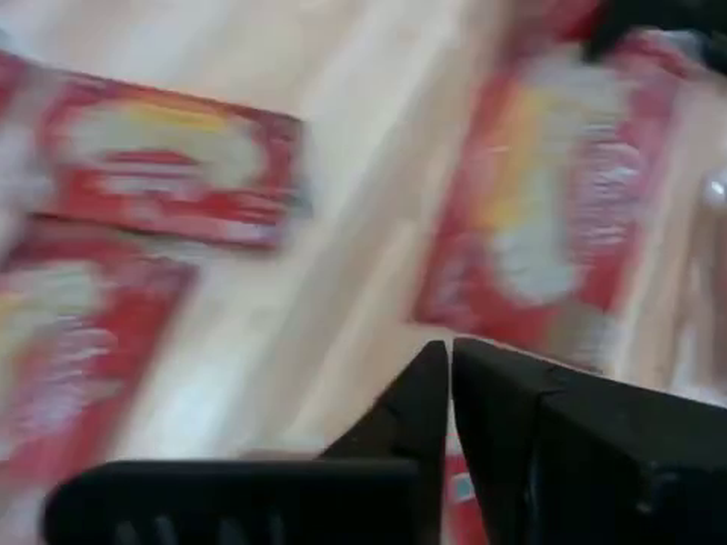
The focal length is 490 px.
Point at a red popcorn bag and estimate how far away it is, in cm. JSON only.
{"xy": [556, 180], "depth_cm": 39.8}
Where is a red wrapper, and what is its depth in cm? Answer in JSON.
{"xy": [28, 376], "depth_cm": 25.4}
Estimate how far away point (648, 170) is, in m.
0.422
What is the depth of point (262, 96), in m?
0.371
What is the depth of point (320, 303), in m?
0.321
